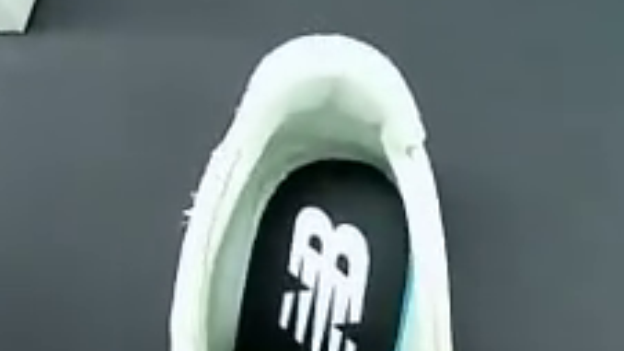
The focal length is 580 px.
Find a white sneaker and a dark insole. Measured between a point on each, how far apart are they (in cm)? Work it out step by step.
White sneaker: pixel (316, 131), depth ≈ 18.3 cm
Dark insole: pixel (324, 305), depth ≈ 20.2 cm
Gap in the image plane ≈ 5.8 cm
Depth gap = 20.2 − 18.3 = 1.9 cm
Straight-line distance = √(gap in the image plane² + depth gap²) = √(5.8² + 1.9²) = 6.1 cm
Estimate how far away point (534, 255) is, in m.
0.24
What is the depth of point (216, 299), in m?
0.19
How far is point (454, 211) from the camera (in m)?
0.25
